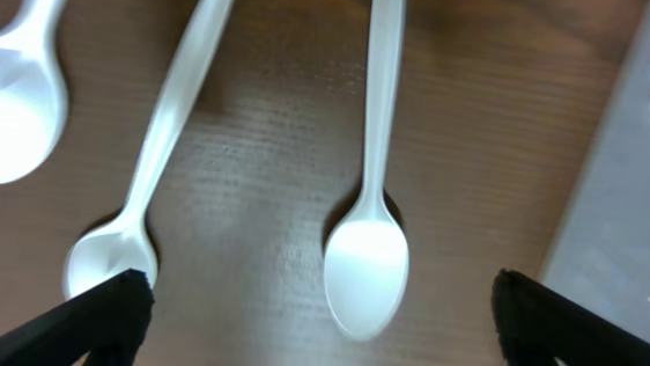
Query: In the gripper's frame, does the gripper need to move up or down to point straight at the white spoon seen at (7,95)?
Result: Up
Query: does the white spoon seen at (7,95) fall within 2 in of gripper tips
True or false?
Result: False
